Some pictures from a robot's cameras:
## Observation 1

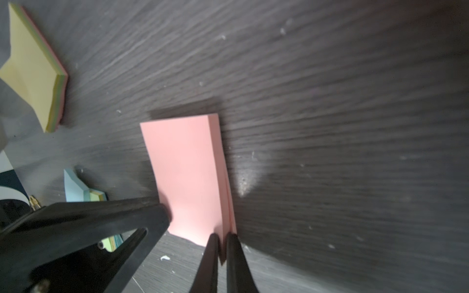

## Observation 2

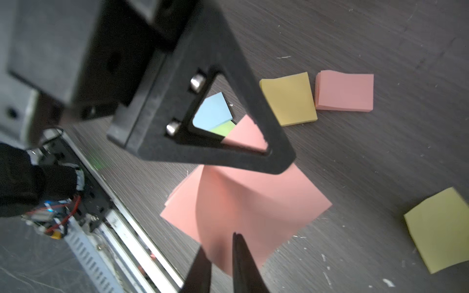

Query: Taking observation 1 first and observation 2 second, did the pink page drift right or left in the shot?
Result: right
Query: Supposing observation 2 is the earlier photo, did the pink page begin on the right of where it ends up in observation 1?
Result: yes
